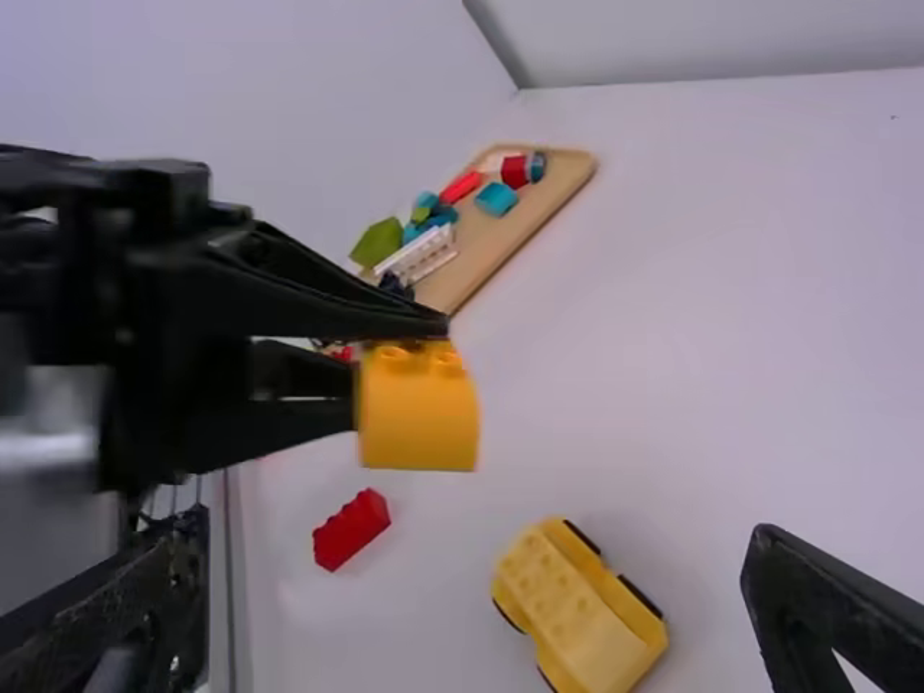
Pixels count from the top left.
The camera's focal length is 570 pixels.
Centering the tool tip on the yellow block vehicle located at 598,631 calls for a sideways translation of 5.8 centimetres to the right.
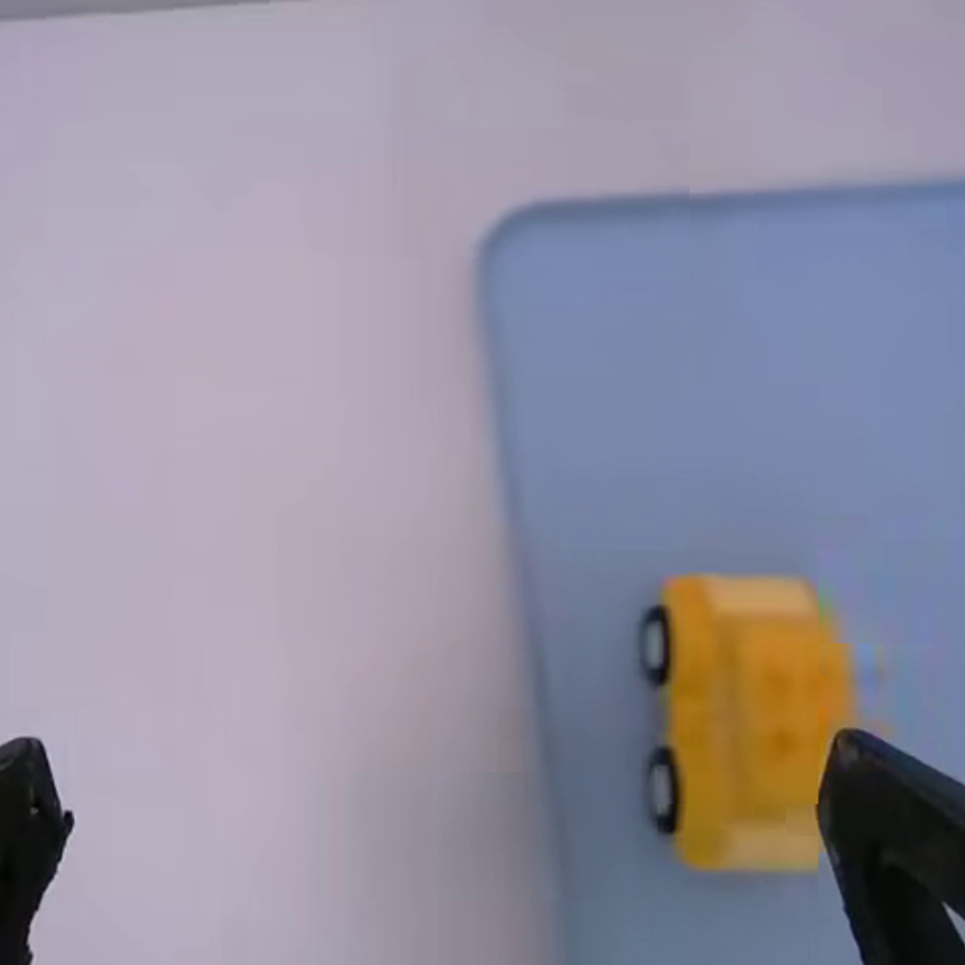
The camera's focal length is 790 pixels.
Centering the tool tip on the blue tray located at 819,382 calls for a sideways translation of 15.9 centimetres to the right.
